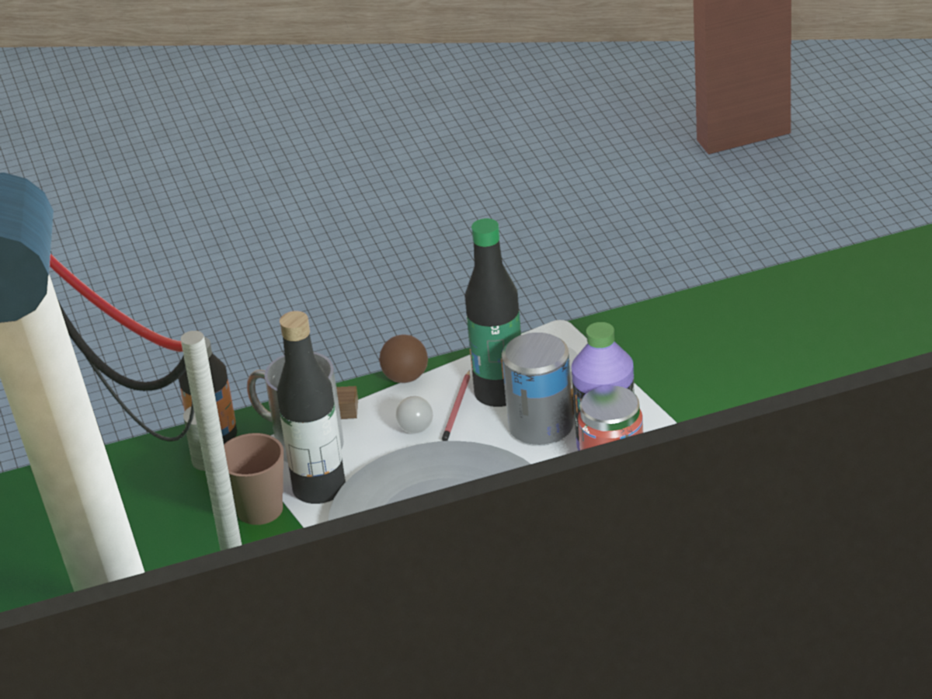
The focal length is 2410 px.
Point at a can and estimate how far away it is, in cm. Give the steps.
Position in the image: (537, 388)
Opposite edges: (533, 332), (542, 445)
Size in pixels = sqrt((542 - 533)^2 + (445 - 332)^2) = 113 px
Actual size ≈ 12.7 cm
Distance = focal length * actual size / size in pixels = 2410 * 12.7 / 113 = 270.9 cm
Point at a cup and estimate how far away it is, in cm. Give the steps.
Position in the image: (255, 477)
Opposite edges: (250, 433), (267, 523)
Size in pixels = sqrt((267 - 250)^2 + (523 - 433)^2) = 92 px
Actual size ≈ 9.9 cm
Distance = focal length * actual size / size in pixels = 2410 * 9.9 / 92 = 259.3 cm
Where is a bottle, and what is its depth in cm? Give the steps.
Position in the image: (308, 417)
Opposite edges: (280, 411), (334, 403)
Size in pixels = sqrt((334 - 280)^2 + (411 - 403)^2) = 55 px
Actual size ≈ 5.8 cm
Distance = focal length * actual size / size in pixels = 2410 * 5.8 / 55 = 254.1 cm
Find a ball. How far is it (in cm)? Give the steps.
Position in the image: (403, 358)
Opposite edges: (379, 358), (427, 358)
Size in pixels = 427 - 379 = 48 px
Actual size ≈ 5.6 cm
Distance = focal length * actual size / size in pixels = 2410 * 5.6 / 48 = 281.2 cm
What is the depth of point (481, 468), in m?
2.67
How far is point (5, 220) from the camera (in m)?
1.93
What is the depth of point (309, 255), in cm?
465.0
